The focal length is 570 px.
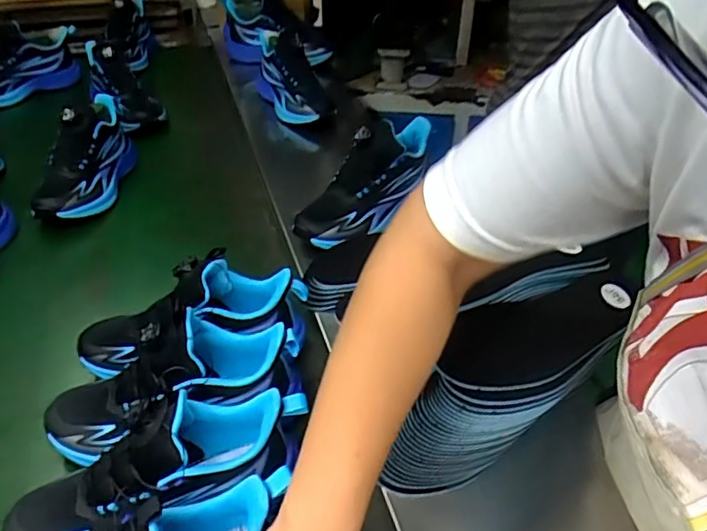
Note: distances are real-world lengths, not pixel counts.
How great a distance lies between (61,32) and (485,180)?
1.14m

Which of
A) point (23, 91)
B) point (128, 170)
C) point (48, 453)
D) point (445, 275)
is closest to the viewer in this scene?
point (445, 275)

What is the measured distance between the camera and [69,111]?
818mm

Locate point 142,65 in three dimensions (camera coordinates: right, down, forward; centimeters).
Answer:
(-46.4, -43.9, 125.8)

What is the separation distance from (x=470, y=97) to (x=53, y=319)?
113.8cm

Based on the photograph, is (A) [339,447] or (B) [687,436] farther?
(A) [339,447]

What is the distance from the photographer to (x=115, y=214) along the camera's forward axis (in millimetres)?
854

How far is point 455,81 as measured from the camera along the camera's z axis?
60.91 inches

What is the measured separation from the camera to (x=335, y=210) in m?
0.75

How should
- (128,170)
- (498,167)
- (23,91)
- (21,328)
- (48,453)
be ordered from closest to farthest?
(498,167) → (48,453) → (21,328) → (128,170) → (23,91)

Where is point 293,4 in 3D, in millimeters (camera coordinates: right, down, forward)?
(-137, -599, 1313)

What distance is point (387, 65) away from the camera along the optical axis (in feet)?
4.85

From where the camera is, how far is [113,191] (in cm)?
86.2

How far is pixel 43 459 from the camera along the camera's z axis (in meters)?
0.55

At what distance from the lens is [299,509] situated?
335 millimetres

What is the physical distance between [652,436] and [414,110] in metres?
1.28

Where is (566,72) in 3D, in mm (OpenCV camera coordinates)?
(98, -89, 264)

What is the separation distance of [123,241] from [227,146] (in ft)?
1.05

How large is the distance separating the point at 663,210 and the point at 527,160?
0.211ft

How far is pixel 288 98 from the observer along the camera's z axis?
1010 mm

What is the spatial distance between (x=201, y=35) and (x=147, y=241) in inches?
30.81

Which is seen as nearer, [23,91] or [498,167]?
[498,167]

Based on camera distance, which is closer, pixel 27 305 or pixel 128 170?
pixel 27 305
